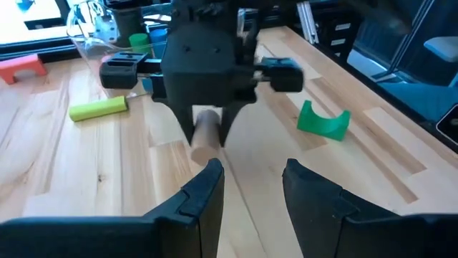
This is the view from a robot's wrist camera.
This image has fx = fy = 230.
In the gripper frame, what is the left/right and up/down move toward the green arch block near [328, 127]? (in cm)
right: 11.8 / down: 4.5
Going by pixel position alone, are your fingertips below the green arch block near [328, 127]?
yes
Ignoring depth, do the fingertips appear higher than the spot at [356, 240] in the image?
yes
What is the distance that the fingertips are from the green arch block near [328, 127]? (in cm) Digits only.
23.1
